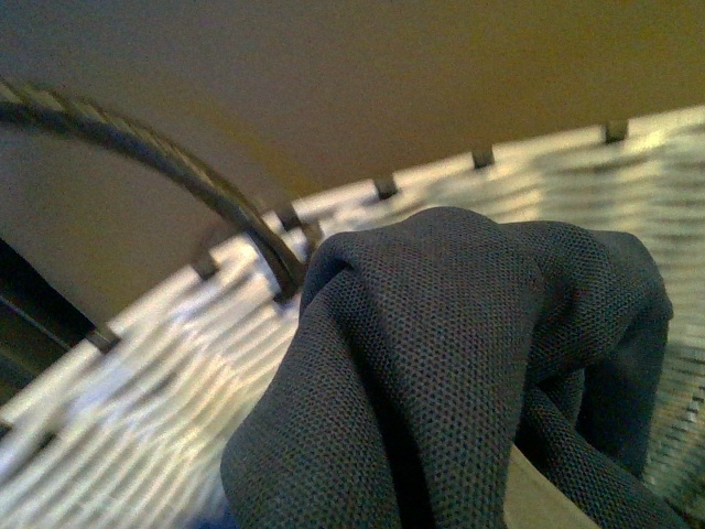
Measured in 3D, the distance from the spot at pixel [142, 283] to the spot at pixel [11, 423] is 13 centimetres.
Between the spot at pixel [167, 384] and the spot at pixel [32, 413], the distance is 4 centimetres.
The spot at pixel [142, 283] lies at roughly 26 centimetres from the camera.
